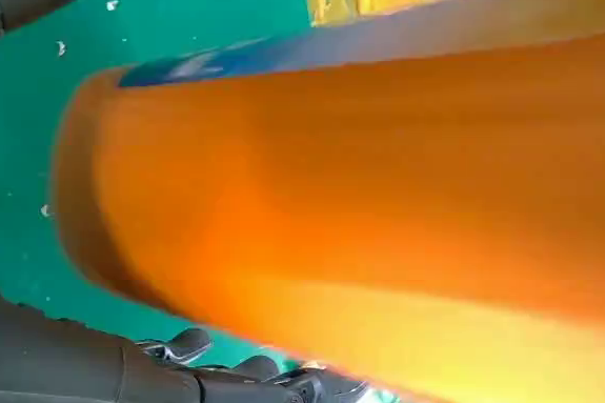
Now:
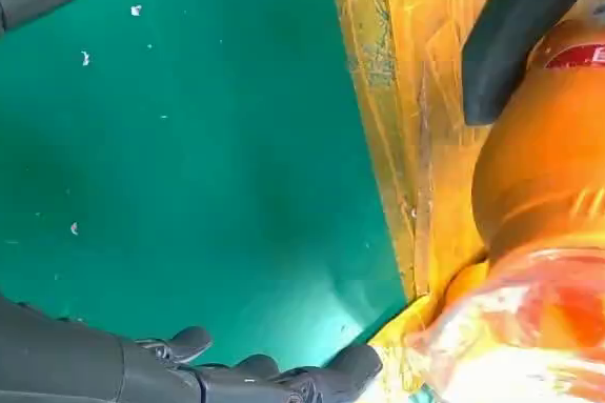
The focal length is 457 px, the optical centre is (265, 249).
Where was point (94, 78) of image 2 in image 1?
[69, 68]
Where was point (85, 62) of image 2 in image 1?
[61, 52]
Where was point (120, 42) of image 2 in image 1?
[95, 35]
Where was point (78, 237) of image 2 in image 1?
[49, 218]
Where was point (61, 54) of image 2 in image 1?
[37, 43]
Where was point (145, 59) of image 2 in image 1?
[120, 53]
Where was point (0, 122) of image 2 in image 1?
out of view
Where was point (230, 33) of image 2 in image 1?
[204, 32]
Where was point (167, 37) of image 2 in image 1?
[142, 33]
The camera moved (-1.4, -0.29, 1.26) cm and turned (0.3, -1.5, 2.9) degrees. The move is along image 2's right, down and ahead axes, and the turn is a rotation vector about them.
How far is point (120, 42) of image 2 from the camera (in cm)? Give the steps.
Same point in image 1: (95, 35)
Lens distortion: small
With the camera's turn undone = (95, 35) rotated by (-0.3, 1.5, -2.9) degrees = (98, 48)
Parallax in x = 98 - 120 = -22 px
Pixels from centre = 98 - 265 = -167 px
Depth = (focal length * move right - pixels from centre * move ahead) / parallax = (457 * (-1.4) - (-167) * 1.26) / (-22) = (-639.8 - (-210.42)) / (-22) = -429.38 / (-22) = 19.5 cm
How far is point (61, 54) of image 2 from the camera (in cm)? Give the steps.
Same point in image 1: (37, 43)
Lens distortion: small
With the camera's turn undone = (37, 43) rotated by (-0.3, 1.5, -2.9) degrees = (42, 60)
Parallax in x = 42 - 61 = -19 px
Pixels from centre = 42 - 265 = -223 px
Depth = (focal length * move right - pixels from centre * move ahead) / parallax = (457 * (-1.4) - (-223) * 1.26) / (-19) = (-639.8 - (-280.98)) / (-19) = -358.82 / (-19) = 18.9 cm
